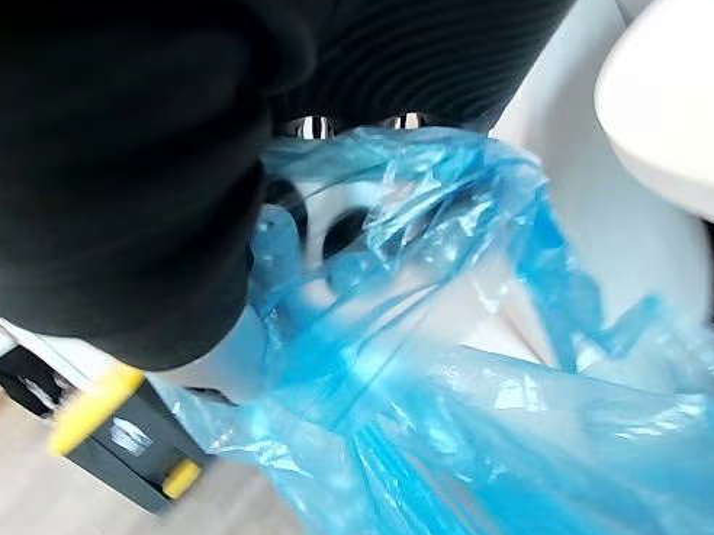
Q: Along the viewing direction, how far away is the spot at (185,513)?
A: As far as I can tell, the spot at (185,513) is 113.1cm from the camera.
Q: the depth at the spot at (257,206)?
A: From the lens, the spot at (257,206) is about 7.1cm away.
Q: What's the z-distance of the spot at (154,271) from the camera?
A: The z-distance from the camera to the spot at (154,271) is 6.2cm.
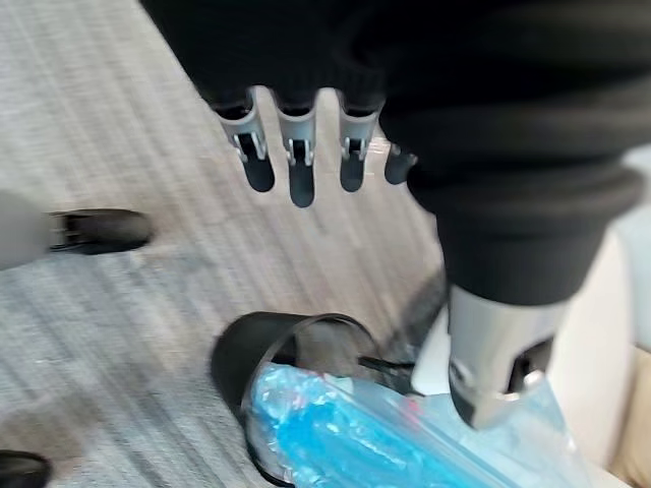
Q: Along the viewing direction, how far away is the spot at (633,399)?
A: As far as I can tell, the spot at (633,399) is 70.3cm from the camera.
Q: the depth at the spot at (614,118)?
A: From the lens, the spot at (614,118) is about 3.9cm away.
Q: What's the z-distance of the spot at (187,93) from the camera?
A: The z-distance from the camera to the spot at (187,93) is 55.3cm.
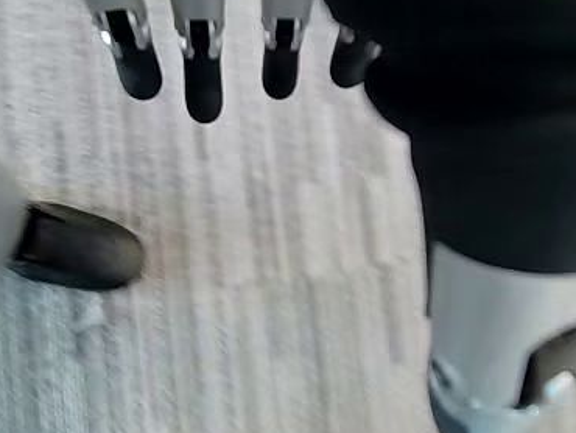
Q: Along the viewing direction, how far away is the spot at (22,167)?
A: As far as I can tell, the spot at (22,167) is 39.7cm from the camera.
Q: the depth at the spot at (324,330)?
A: From the lens, the spot at (324,330) is about 53.1cm away.
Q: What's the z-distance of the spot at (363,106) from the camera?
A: The z-distance from the camera to the spot at (363,106) is 58.5cm.
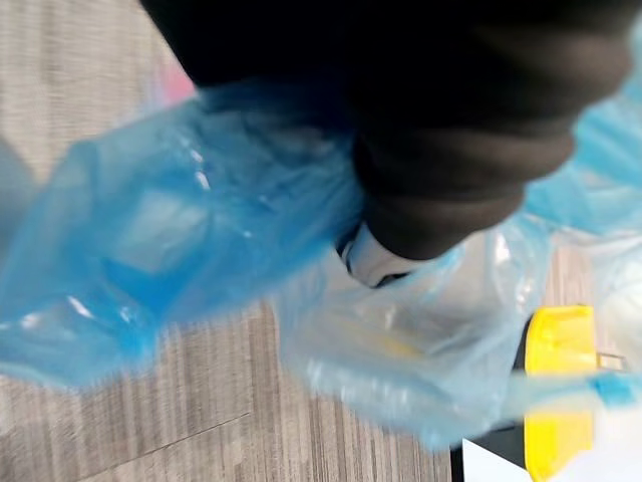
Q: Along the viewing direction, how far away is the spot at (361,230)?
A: As far as I can tell, the spot at (361,230) is 7.0cm from the camera.
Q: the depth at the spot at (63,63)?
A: From the lens, the spot at (63,63) is about 44.8cm away.
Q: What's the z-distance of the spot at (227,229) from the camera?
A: The z-distance from the camera to the spot at (227,229) is 11.5cm.
